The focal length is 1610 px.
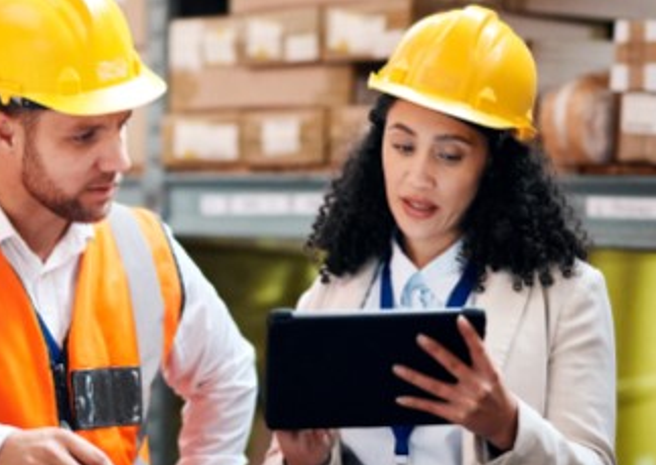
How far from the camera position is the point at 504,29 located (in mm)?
2832

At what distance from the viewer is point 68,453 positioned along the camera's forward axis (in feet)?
7.53

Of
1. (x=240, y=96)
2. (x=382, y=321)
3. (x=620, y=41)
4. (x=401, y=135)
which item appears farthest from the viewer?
(x=240, y=96)

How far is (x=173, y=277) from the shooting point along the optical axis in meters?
2.90

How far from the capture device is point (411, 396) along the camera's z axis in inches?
94.3

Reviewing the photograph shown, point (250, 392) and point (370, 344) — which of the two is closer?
point (370, 344)

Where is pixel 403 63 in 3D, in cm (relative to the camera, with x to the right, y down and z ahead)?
(13, -29, 280)

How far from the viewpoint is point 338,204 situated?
9.53 feet

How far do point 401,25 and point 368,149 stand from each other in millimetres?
1832

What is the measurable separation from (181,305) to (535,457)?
81 centimetres

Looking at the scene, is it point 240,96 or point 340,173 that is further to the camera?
point 240,96

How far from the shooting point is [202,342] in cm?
296

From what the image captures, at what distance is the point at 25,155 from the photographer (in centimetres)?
273

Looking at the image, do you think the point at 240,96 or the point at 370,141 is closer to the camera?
the point at 370,141

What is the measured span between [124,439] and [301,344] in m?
0.50

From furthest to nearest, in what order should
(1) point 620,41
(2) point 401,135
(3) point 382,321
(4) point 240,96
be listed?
(4) point 240,96, (1) point 620,41, (2) point 401,135, (3) point 382,321

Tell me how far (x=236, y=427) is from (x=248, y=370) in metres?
0.12

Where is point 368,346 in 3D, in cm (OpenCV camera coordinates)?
(6, 17, 237)

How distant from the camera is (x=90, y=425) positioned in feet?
8.71

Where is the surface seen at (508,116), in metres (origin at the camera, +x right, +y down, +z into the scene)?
(0.31, -0.20, 2.78)

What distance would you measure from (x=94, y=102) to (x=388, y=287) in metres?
0.60

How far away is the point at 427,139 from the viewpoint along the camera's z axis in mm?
2739

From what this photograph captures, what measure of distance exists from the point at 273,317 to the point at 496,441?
38 cm
